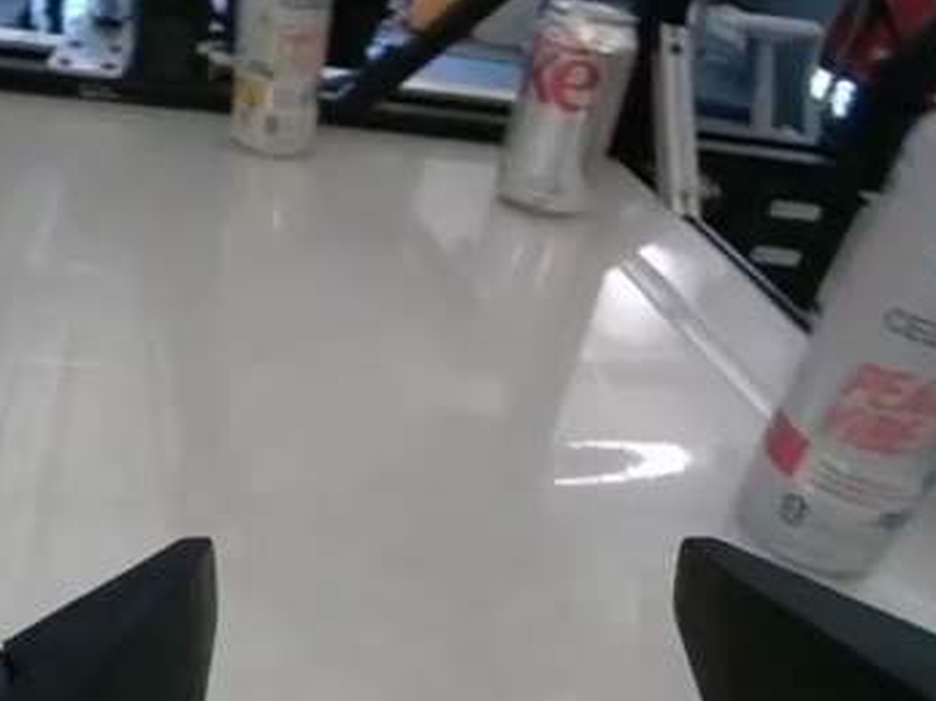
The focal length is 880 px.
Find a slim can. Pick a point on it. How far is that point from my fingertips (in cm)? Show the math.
Where the fingertips would meet: at (448, 580), depth ≈ 11.0 cm
Slim can: at (279, 66), depth ≈ 54.4 cm
Forward = object depth - fingertip depth = 54.4 - 11.0 = 43.4 cm
Right of the fingertips ≈ -6.5 cm
Down from the fingertips ≈ -24.4 cm
Distance = sqrt(forward^2 + right^2 + down^2) = sqrt(43.4^2 + (-6.5)^2 + (-24.4)^2) = 50.2 cm
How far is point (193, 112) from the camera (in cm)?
64.4
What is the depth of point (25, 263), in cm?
41.5
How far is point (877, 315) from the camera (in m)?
0.271
